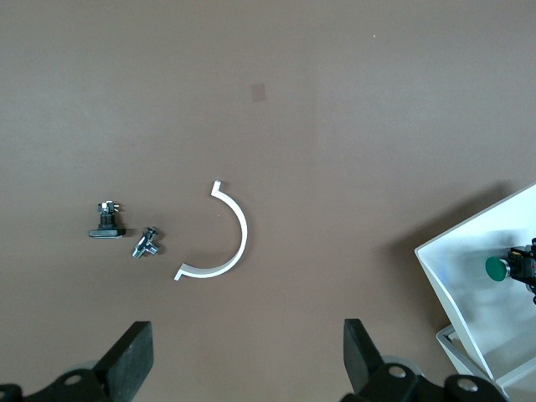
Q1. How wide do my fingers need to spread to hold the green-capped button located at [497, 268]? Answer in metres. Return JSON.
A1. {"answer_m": 0.033}

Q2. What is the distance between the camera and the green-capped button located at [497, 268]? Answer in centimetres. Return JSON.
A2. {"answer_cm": 51.4}

